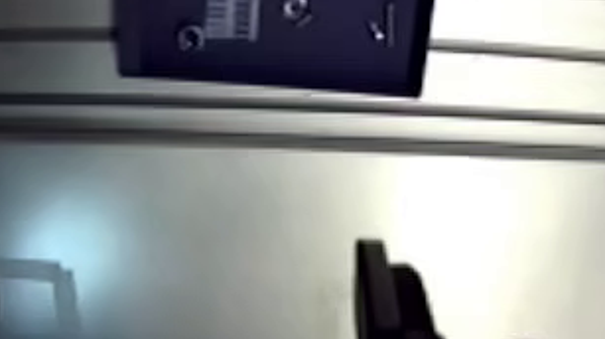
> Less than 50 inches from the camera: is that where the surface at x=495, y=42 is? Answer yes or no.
Yes.
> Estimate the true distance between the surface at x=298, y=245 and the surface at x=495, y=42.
Around 8.5 inches.
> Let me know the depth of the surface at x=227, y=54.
Around 20.6 inches.
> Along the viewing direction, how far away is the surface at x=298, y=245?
Around 23.1 inches.
